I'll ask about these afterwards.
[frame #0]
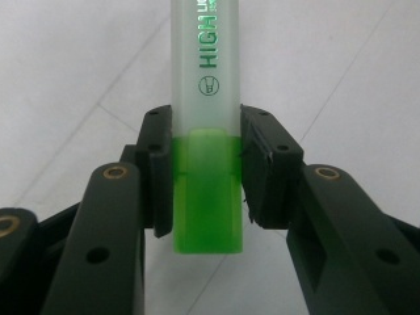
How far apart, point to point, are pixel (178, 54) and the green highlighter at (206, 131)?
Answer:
27 millimeters
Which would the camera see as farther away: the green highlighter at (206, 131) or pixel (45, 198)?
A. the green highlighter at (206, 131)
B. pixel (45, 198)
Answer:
B
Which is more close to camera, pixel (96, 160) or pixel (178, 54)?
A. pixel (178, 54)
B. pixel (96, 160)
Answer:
A
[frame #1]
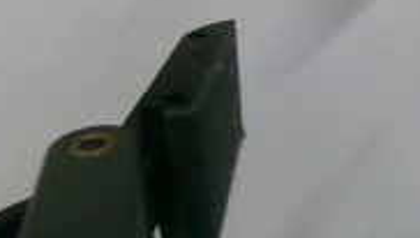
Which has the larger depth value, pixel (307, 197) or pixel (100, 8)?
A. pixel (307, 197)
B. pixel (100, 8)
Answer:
B
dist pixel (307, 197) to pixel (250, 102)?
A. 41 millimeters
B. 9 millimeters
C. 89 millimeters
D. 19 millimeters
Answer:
A
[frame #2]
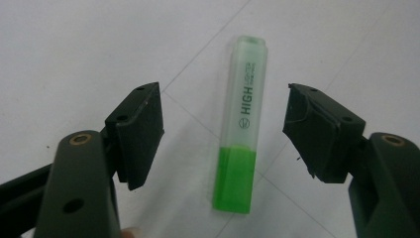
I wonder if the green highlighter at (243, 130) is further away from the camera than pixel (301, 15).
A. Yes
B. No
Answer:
B
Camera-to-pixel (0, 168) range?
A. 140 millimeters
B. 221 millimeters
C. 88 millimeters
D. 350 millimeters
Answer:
A
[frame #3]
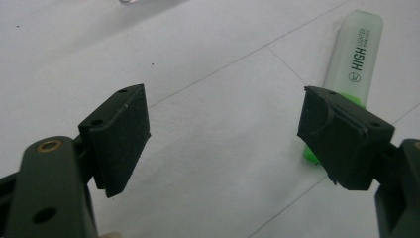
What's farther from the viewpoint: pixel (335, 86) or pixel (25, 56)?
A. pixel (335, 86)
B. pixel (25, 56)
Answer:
B
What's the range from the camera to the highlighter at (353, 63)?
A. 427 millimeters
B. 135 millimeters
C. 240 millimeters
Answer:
B
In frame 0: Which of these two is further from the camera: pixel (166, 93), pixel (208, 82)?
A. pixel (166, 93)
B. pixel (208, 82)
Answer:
A
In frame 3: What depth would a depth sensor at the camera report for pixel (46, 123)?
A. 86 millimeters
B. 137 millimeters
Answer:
B
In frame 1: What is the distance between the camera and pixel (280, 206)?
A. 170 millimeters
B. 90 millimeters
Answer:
A
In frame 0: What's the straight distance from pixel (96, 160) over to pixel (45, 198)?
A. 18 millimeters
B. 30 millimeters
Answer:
B
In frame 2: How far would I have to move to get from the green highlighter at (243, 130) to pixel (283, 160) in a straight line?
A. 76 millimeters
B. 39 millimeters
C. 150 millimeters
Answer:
B
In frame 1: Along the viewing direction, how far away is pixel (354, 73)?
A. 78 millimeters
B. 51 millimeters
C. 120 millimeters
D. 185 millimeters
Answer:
D
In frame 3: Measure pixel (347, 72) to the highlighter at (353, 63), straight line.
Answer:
8 millimeters
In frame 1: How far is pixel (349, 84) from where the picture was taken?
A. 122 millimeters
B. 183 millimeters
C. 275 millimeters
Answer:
B
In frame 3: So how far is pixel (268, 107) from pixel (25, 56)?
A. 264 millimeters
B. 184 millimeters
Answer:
B
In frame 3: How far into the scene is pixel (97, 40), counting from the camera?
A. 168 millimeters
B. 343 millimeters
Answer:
A
